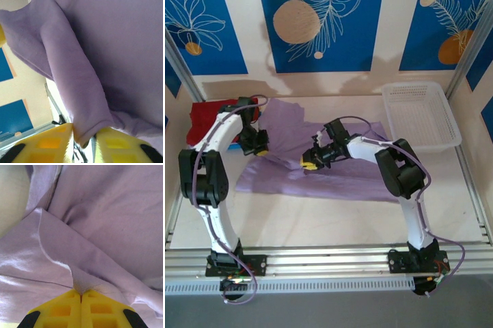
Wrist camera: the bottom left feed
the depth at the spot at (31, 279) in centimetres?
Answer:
17.3cm.
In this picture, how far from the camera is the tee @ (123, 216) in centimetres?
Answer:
That's 16.8cm.
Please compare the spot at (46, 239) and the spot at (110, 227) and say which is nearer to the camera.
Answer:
The nearer one is the spot at (46, 239).
